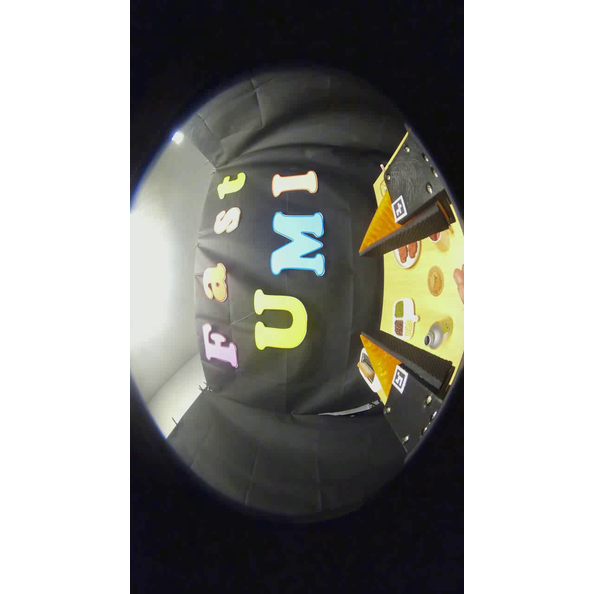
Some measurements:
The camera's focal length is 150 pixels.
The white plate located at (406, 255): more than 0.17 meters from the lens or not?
Yes.
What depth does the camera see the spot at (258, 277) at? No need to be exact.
0.72 meters.
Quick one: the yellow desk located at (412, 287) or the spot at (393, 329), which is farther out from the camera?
The spot at (393, 329).
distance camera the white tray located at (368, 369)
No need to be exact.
0.48 meters.
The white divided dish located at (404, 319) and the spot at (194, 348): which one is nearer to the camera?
The white divided dish located at (404, 319).
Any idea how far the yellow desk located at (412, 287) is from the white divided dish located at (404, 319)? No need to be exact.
0.12 meters.
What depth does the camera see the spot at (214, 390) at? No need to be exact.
0.77 meters.
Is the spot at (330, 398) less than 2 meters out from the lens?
Yes.
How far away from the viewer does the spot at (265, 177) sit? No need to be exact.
0.69 meters.
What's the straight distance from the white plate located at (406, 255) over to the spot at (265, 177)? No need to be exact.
0.93 meters.
